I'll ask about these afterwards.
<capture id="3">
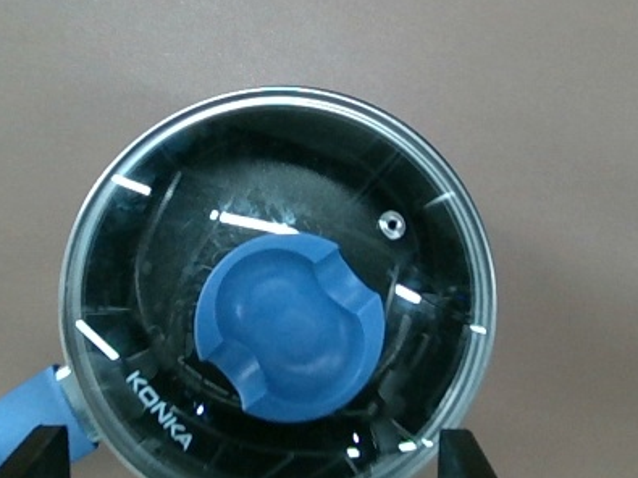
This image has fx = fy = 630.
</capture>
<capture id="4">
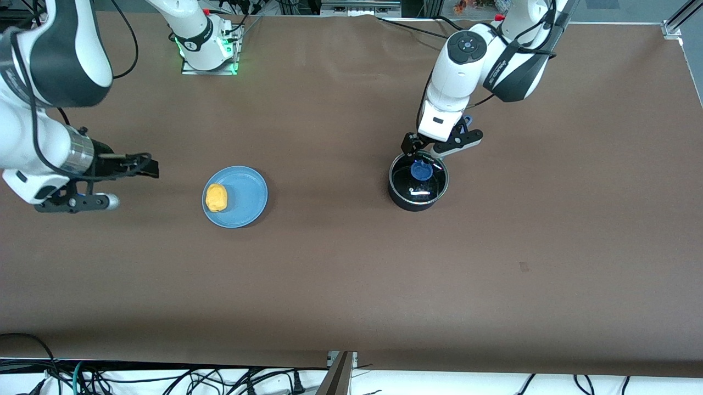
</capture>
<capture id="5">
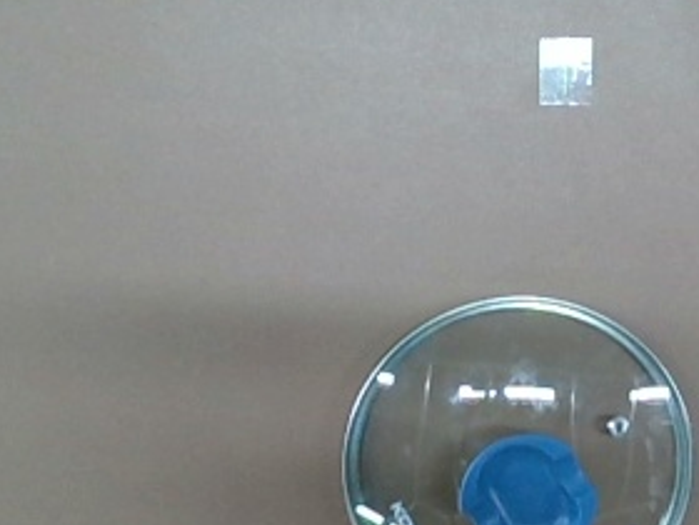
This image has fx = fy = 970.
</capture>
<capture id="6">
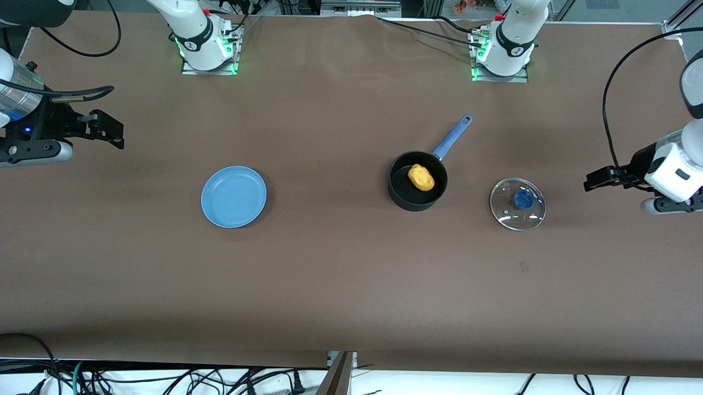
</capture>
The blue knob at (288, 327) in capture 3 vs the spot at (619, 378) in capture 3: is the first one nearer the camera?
yes

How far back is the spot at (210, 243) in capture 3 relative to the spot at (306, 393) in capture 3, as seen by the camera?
2.3 inches, approximately.

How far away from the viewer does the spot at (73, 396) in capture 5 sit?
18.8 inches or so.

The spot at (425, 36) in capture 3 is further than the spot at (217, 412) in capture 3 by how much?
I'd say 3.2 inches.

